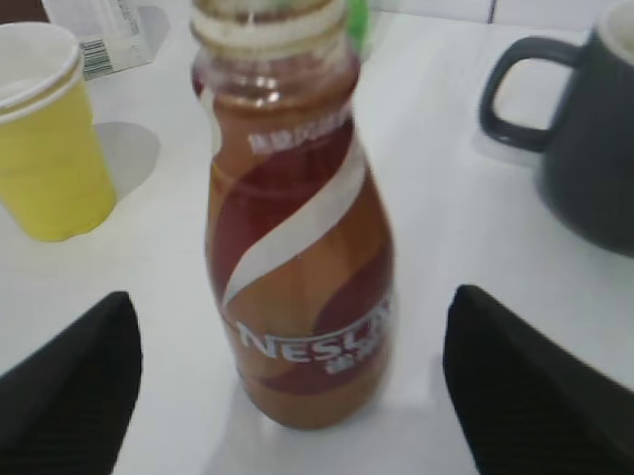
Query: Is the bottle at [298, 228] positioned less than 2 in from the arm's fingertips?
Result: Yes.
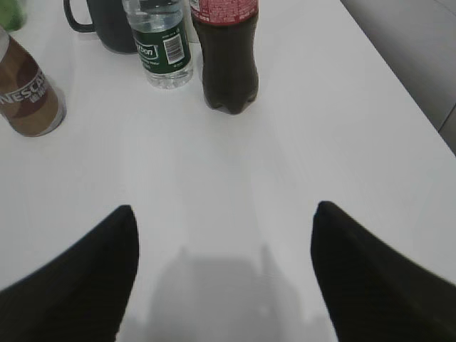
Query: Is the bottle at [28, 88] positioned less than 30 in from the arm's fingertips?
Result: Yes.
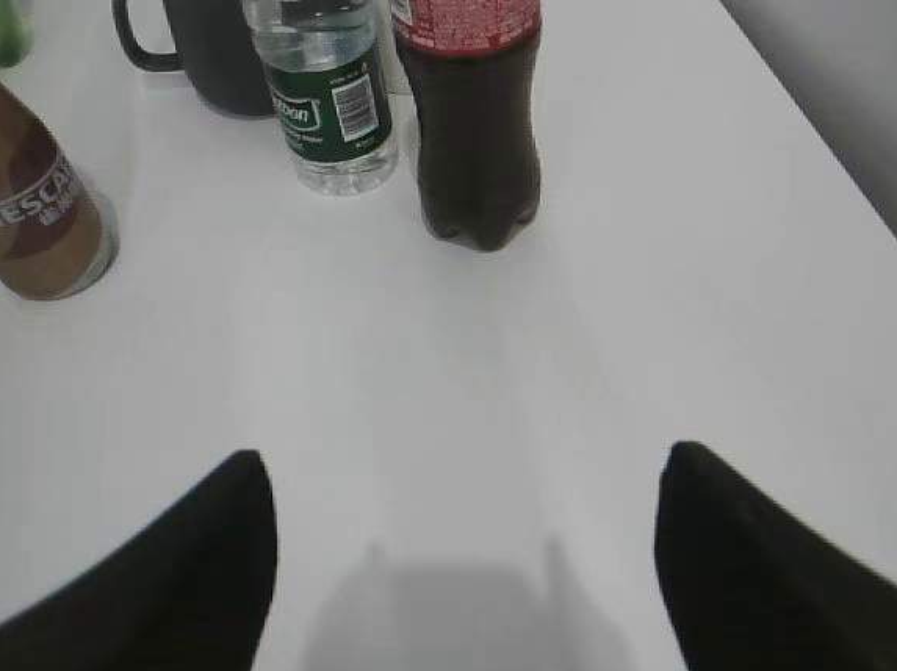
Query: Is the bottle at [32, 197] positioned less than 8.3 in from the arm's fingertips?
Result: No.
